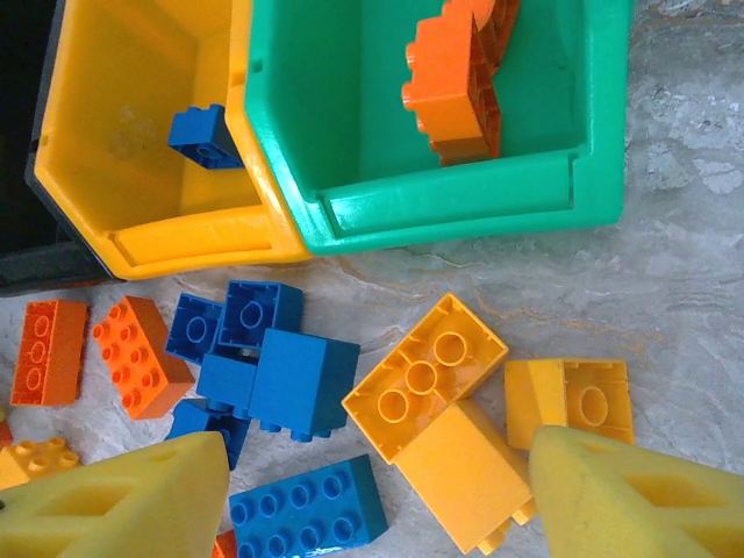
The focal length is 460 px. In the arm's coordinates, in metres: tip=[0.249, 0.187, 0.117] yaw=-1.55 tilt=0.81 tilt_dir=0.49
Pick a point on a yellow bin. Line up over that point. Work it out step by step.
Yellow bin: at (141, 61)
Spot straight below the gripper: (467, 430)
Offset right in the picture ≈ -0.168 m
Offset up in the picture ≈ 0.200 m
Picture right, in the arm's axes = (cos(yaw), sin(yaw)) = (cos(-1.55), sin(-1.55)) = (0.021, -1.000)
Picture up, in the arm's axes = (-sin(yaw), cos(yaw)) = (1.000, 0.021)
Move = offset right · picture right + offset up · picture up = -0.168 · (0.021, -1.000) + 0.200 · (1.000, 0.021) = (0.196, 0.172) m
Target = tip + move = (0.249, 0.187) + (0.196, 0.172) = (0.445, 0.359) m
Distance to move = √(0.196² + 0.172²) = 0.261 m
Already lined up (within 0.02 m)? 0.261 ≥ 0.02, so no
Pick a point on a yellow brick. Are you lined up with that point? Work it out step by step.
Yellow brick: at (458, 464)
Spot straight below the gripper: (467, 430)
Offset right in the picture ≈ -0.004 m
Offset up in the picture ≈ -0.011 m
Picture right, in the arm's axes = (cos(yaw), sin(yaw)) = (cos(-1.55), sin(-1.55)) = (0.021, -1.000)
Picture up, in the arm's axes = (-sin(yaw), cos(yaw)) = (1.000, 0.021)
Move = offset right · picture right + offset up · picture up = -0.004 · (0.021, -1.000) + (-0.011) · (1.000, 0.021) = (-0.011, 0.004) m
Target = tip + move = (0.249, 0.187) + (-0.011, 0.004) = (0.238, 0.191) m
Distance to move = √((-0.011)² + 0.004²) = 0.012 m
Lined up (within 0.02 m)? 0.012 < 0.02, so yes
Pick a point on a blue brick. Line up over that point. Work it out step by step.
Blue brick: at (327, 510)
Spot straight below the gripper: (467, 430)
Offset right in the picture ≈ -0.063 m
Offset up in the picture ≈ -0.033 m
Picture right, in the arm's axes = (cos(yaw), sin(yaw)) = (cos(-1.55), sin(-1.55)) = (0.021, -1.000)
Picture up, in the arm's axes = (-sin(yaw), cos(yaw)) = (1.000, 0.021)
Move = offset right · picture right + offset up · picture up = -0.063 · (0.021, -1.000) + (-0.033) · (1.000, 0.021) = (-0.034, 0.062) m
Target = tip + move = (0.249, 0.187) + (-0.034, 0.062) = (0.215, 0.249) m
Distance to move = √((-0.034)² + 0.062²) = 0.071 m
Already lined up (within 0.02 m)? 0.071 ≥ 0.02, so no
